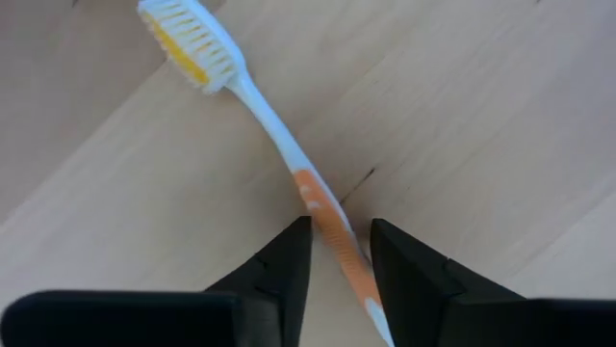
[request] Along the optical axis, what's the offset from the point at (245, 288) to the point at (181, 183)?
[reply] Close to 46 mm.
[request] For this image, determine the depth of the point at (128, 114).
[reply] Maybe 101 mm.
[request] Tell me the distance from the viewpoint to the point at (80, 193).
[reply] About 104 mm.
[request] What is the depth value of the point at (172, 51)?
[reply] Looks like 90 mm.
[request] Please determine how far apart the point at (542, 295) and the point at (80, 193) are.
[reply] approx 170 mm
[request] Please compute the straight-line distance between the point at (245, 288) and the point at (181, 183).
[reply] It's about 59 mm.
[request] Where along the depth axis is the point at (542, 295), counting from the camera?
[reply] The camera is 117 mm from the point at (542, 295).
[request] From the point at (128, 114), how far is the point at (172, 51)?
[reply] approx 28 mm
